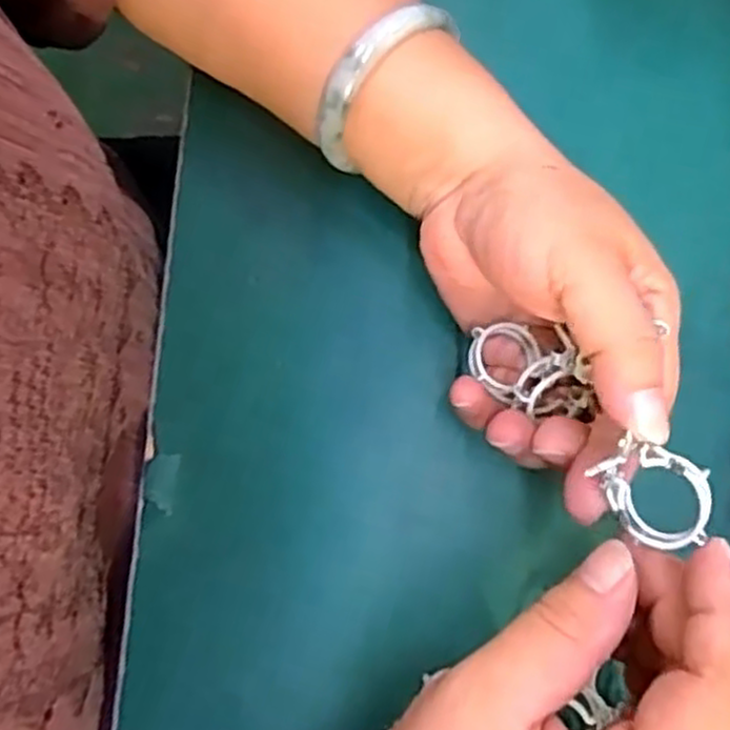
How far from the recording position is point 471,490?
0.964 ft

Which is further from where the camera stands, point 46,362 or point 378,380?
point 378,380

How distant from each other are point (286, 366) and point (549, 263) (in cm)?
12.3

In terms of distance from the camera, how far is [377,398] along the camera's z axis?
0.983ft

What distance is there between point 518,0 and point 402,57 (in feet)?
0.404

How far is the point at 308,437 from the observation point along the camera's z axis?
0.300 m

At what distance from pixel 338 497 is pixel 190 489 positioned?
0.052 m

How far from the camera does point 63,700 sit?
0.229 metres

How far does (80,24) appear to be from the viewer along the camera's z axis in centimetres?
27.3

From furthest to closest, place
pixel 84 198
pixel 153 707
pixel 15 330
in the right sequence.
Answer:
pixel 153 707
pixel 84 198
pixel 15 330

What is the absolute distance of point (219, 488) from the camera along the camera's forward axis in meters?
0.298

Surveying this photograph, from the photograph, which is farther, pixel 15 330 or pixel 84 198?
pixel 84 198

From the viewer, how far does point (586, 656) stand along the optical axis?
199mm

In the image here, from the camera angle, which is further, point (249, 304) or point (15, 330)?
point (249, 304)

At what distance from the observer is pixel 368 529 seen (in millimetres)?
296

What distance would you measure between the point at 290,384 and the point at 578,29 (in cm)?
20.7

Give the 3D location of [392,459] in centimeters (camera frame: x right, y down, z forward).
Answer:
(1.2, 3.3, 29.8)

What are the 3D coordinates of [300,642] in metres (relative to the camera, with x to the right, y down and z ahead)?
(-0.020, 0.093, 0.291)

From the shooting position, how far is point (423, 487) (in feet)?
0.971

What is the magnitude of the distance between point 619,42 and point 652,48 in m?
0.016

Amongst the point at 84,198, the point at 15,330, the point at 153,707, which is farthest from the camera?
the point at 153,707

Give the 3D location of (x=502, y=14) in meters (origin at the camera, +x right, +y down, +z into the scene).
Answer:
(0.064, -0.164, 0.337)

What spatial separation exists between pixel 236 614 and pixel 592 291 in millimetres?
169
